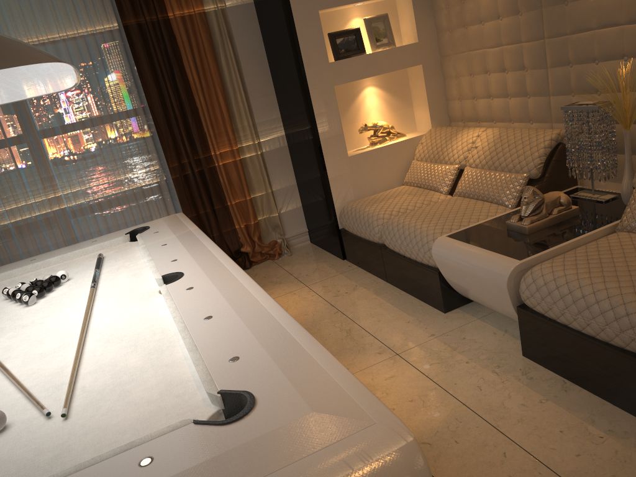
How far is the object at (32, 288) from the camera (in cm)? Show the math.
Endpoints: (2, 295), (68, 276)
Real size ≈ 31.3 cm
Size in pixels = sqrt((68 - 2)^2 + (295 - 276)^2) = 69 px
Focal length ≈ 550 px
Distance from the camera = focal length * real size / size in pixels = 550 * 31.3 / 69 = 249.5 cm
